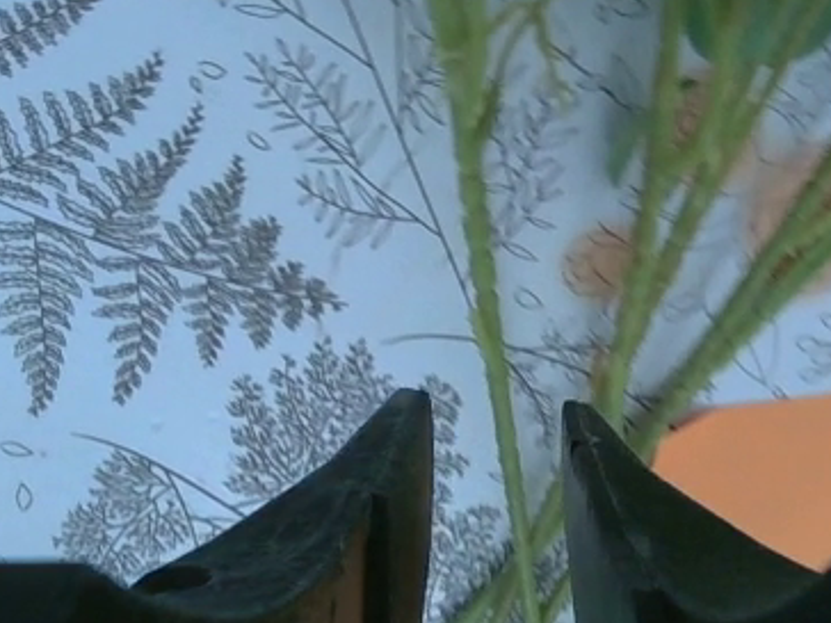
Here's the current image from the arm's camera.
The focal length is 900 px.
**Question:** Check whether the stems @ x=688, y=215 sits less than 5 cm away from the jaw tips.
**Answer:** no

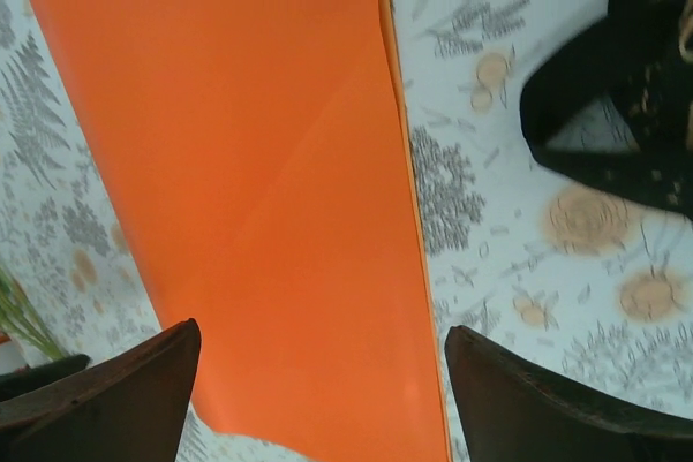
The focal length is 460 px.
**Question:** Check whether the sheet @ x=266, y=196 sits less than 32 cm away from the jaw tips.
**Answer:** yes

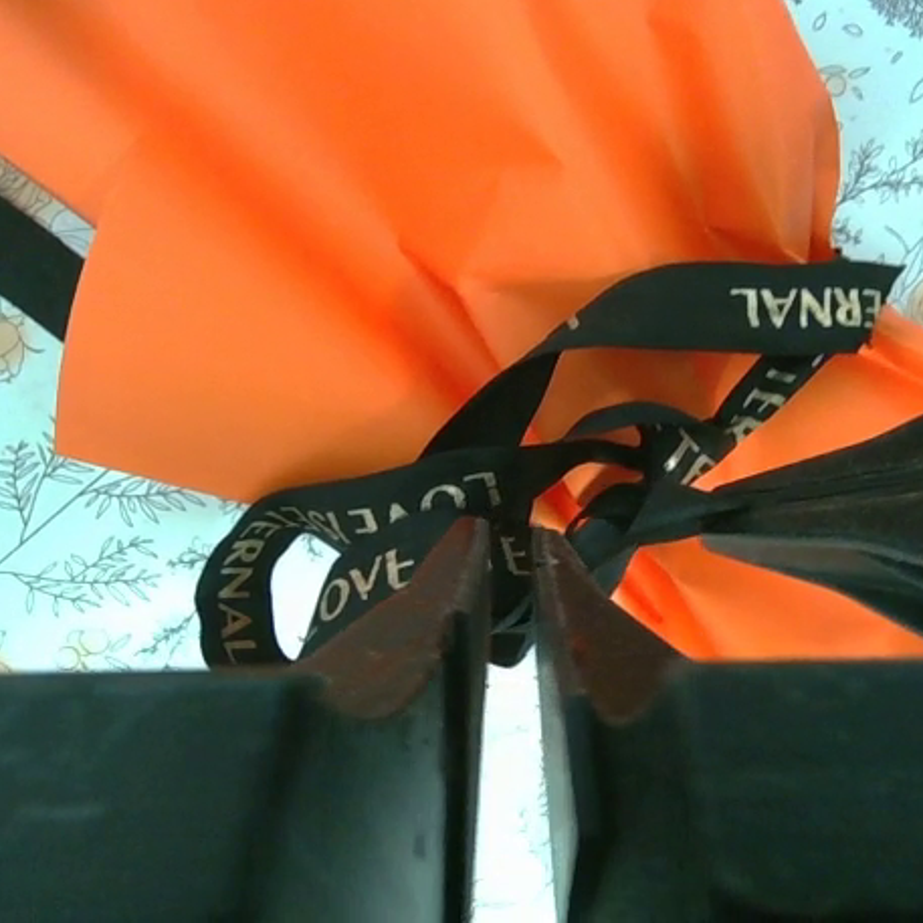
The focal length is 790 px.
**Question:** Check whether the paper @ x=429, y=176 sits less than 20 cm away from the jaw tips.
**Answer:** yes

